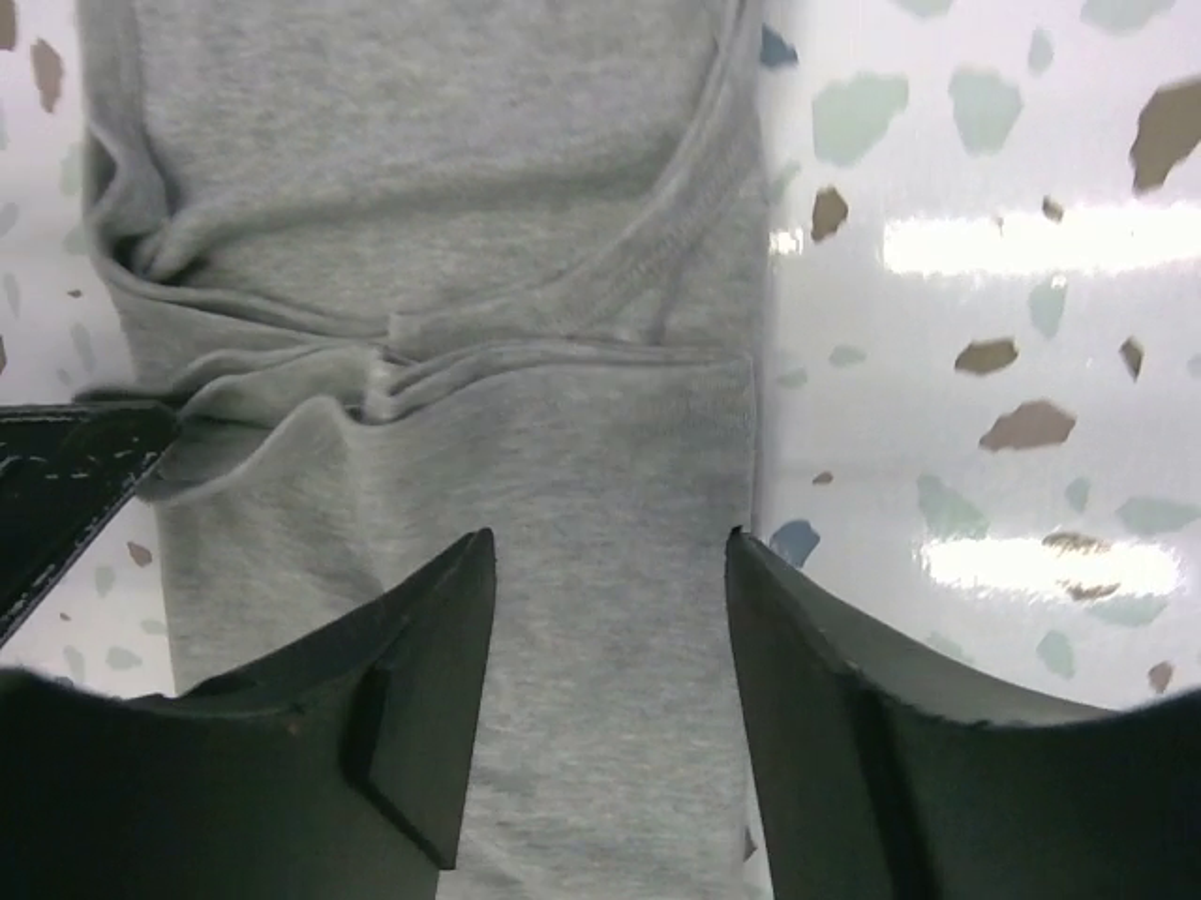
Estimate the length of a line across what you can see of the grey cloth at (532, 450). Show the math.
Real size ≈ 17.4 cm
Endpoints: (175, 450), (755, 450)
Size in the image = 755 - 175 = 580 px
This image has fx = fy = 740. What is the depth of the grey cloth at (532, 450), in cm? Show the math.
Distance = focal length * real size / size in the image = 740 * 17.4 / 580 = 22.2 cm
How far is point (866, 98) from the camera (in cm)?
17.4
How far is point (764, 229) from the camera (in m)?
0.19
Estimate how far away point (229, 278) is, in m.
0.23
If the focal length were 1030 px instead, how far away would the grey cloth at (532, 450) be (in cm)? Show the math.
Distance = focal length * real size / size in the image = 1030 * 17.4 / 580 = 30.9 cm
